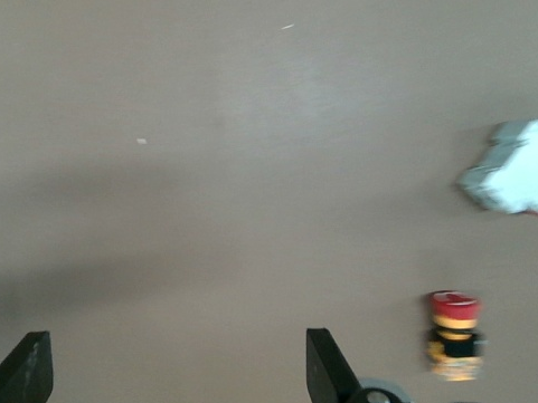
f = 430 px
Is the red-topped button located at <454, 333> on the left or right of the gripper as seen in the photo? Right
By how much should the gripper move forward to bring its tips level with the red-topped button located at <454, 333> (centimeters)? 22.1 cm
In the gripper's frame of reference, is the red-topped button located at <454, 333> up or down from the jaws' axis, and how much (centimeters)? 10.9 cm down
